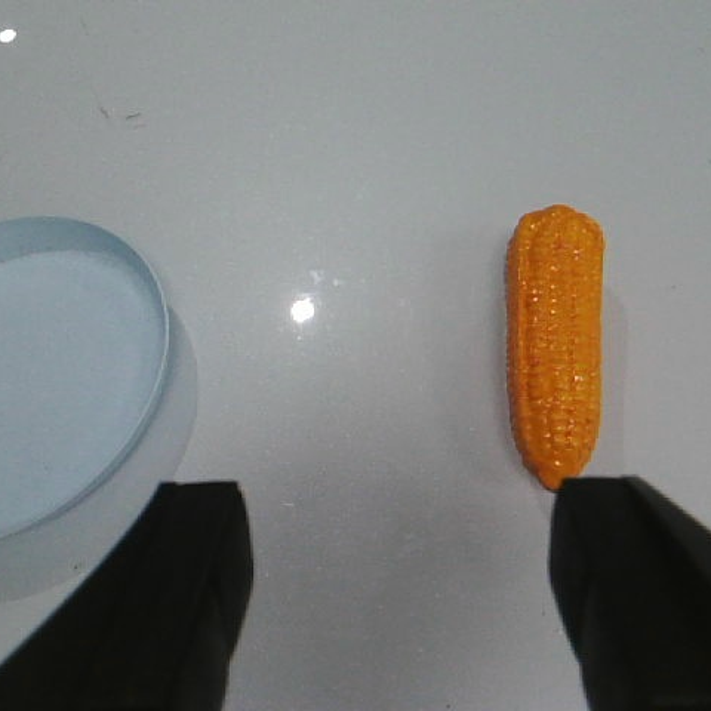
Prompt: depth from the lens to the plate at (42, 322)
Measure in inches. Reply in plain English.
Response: The plate at (42, 322) is at a depth of 15.8 inches.

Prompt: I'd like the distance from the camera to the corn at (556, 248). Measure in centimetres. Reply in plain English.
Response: Looking through the camera, the corn at (556, 248) is about 33.7 centimetres away.

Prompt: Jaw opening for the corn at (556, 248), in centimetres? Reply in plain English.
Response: The true width of the corn at (556, 248) is 4.0 centimetres.

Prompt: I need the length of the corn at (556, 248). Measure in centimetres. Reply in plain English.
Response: At full length, the corn at (556, 248) measures close to 13.3 centimetres.

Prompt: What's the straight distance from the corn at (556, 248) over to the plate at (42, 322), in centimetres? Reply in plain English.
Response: The 3D distance between the corn at (556, 248) and the plate at (42, 322) comes to 27.5 centimetres.

